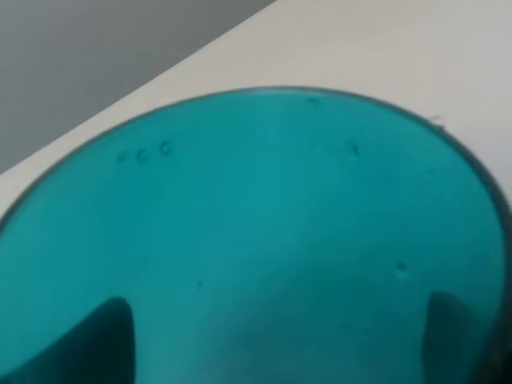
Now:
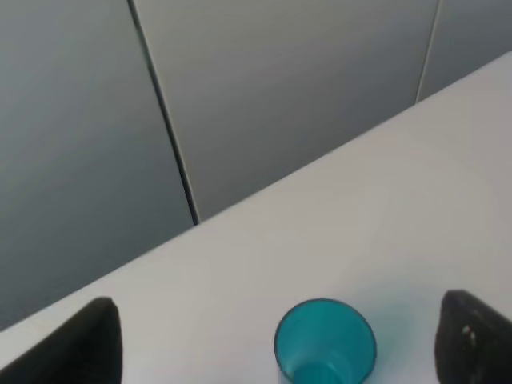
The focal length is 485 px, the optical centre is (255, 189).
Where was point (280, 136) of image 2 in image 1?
[99, 82]
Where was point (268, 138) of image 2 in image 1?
[78, 86]
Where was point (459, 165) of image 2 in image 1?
[364, 16]
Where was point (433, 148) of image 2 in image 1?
[319, 12]
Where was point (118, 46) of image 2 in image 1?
out of view
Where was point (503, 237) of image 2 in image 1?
[475, 61]
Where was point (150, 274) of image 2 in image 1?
out of view
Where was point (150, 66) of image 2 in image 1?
out of view
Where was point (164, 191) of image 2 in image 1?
out of view
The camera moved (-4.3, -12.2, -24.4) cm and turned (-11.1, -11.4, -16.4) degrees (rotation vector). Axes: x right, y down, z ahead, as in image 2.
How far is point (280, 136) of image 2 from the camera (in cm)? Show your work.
Same point in image 1: (99, 82)
Lens distortion: small
Without the rotation = (99, 82) rotated by (11.1, 11.4, 16.4) degrees = (243, -44)
Parallax in y = -44 − 136 = -180 px
Pixels from centre = -44 − 189 = -233 px
Depth = (focal length × move down − pixels from centre × move ahead) ÷ parallax = (485 × (-12.2) − (-233) × (-24.4)) ÷ (-180) = (-5917 − 5685.2) ÷ (-180) = -11602.2 ÷ (-180) = 64.5 cm
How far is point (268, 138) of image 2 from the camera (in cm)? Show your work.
Same point in image 1: (78, 86)
Lens distortion: small
Without the rotation = (78, 86) rotated by (11.1, 11.4, 16.4) degrees = (222, -44)
Parallax in y = -44 − 138 = -182 px
Pixels from centre = -44 − 189 = -233 px
Depth = (focal length × move down − pixels from centre × move ahead) ÷ parallax = (485 × (-12.2) − (-233) × (-24.4)) ÷ (-182) = (-5917 − 5685.2) ÷ (-182) = -11602.2 ÷ (-182) = 63.7 cm
